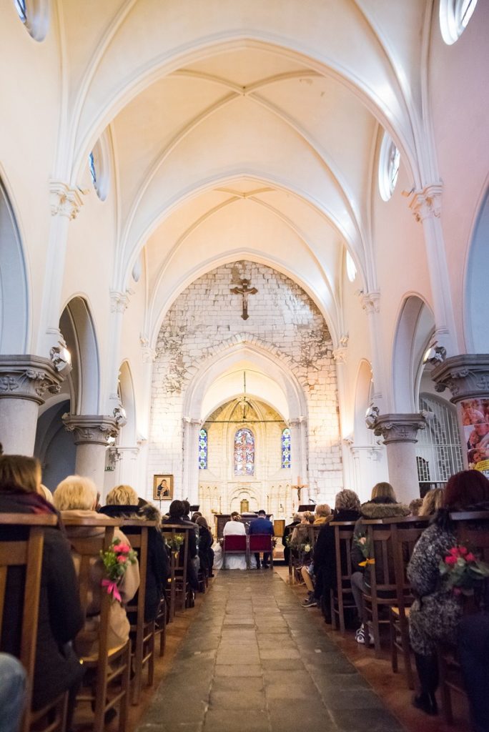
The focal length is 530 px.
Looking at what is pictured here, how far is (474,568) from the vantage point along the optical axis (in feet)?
9.27

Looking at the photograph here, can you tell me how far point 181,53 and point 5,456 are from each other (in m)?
9.73

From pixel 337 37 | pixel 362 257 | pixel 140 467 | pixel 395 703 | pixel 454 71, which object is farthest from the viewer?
pixel 140 467

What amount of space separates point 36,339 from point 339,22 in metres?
7.79

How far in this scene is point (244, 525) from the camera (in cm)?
1507

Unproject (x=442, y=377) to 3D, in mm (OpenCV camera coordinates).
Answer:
(2936, 175, 7871)

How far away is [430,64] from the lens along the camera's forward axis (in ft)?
29.8

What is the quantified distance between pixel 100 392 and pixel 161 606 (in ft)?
23.2

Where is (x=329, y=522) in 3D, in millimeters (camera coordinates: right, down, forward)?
(969, 1771, 6031)

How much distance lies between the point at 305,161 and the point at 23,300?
885 centimetres

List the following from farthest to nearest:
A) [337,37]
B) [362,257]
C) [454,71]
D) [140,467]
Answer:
1. [140,467]
2. [362,257]
3. [337,37]
4. [454,71]

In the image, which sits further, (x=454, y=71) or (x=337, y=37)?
(x=337, y=37)

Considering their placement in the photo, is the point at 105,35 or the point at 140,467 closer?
the point at 105,35

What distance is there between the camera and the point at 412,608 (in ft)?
11.3

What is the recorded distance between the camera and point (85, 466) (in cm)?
1141

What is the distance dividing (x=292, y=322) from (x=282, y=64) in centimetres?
851

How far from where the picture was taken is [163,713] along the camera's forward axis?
3494 mm

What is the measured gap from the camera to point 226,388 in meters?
28.2

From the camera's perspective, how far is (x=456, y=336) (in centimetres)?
793

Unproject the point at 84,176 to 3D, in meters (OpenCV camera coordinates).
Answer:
(-3.23, -3.82, 10.76)

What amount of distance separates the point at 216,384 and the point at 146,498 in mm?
10585

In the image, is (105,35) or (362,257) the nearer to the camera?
(105,35)

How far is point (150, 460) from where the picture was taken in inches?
670
